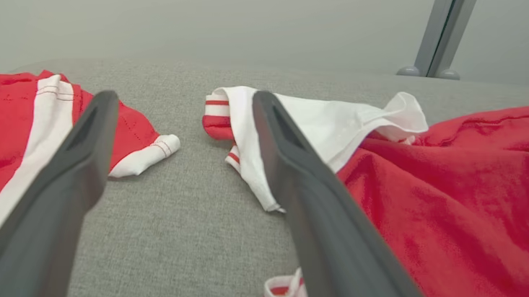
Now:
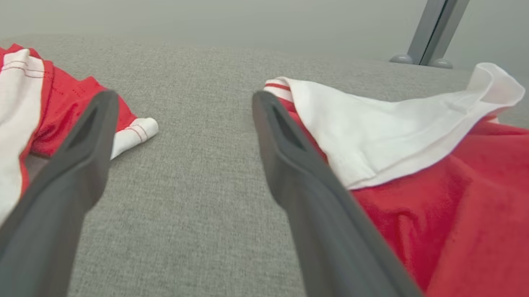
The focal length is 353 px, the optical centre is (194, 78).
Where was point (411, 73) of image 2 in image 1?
[416, 85]
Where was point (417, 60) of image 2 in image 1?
[424, 71]
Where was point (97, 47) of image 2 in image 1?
[116, 70]
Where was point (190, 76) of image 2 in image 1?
[206, 95]
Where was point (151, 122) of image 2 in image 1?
[174, 138]
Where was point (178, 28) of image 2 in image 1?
[189, 47]
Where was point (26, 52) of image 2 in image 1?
[57, 78]
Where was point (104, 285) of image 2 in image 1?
[140, 285]
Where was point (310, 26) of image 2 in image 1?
[317, 41]
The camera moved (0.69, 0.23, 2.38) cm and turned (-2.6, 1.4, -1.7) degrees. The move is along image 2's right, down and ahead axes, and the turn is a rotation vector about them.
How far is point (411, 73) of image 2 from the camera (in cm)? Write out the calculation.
In image 1: (416, 85)
Lens distortion: small
With the camera's turn undone = (416, 85) rotated by (2.6, -1.4, 1.7) degrees = (404, 75)
Parallax in x = 404 - 411 = -7 px, too small to triangulate
Estimated depth ~ 36.1 cm
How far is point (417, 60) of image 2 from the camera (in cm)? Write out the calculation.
In image 1: (424, 71)
Lens distortion: small
With the camera's turn undone = (424, 71) rotated by (2.6, -1.4, 1.7) degrees = (413, 62)
Parallax in x = 413 - 417 = -4 px, too small to triangulate
Estimated depth ~ 65.7 cm
